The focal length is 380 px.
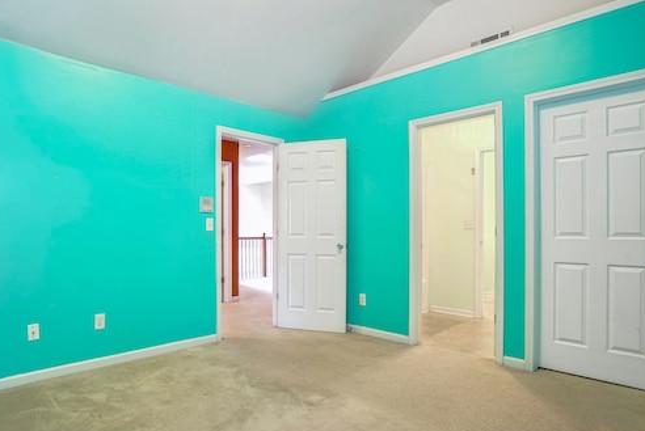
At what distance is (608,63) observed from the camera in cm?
264

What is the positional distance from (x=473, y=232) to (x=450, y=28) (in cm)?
238

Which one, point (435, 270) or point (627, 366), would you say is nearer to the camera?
point (627, 366)

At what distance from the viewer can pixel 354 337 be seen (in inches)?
150

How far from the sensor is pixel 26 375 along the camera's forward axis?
2.52m

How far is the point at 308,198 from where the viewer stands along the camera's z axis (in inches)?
162

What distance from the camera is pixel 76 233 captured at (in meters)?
2.78

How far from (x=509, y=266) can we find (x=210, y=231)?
2622 millimetres

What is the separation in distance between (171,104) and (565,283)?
11.6 feet

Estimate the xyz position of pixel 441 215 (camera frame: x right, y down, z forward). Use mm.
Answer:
(1524, 2, 4962)

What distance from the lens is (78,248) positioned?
9.14 feet

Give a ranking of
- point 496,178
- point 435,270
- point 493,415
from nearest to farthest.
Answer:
point 493,415, point 496,178, point 435,270

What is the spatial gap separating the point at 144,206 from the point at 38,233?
2.59 ft

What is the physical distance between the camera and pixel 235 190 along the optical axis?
18.4 ft

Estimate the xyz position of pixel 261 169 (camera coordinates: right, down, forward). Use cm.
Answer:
(-194, -143, 1167)

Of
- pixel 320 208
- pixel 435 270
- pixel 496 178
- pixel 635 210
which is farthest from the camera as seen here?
pixel 435 270

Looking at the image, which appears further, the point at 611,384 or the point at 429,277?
the point at 429,277

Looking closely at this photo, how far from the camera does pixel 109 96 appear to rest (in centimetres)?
297

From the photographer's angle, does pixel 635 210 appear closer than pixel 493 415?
No

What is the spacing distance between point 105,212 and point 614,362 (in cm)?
390

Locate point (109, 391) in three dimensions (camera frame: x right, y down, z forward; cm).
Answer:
(-144, 118, 245)

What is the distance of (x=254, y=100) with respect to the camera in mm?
3854

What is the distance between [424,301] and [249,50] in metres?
3.64
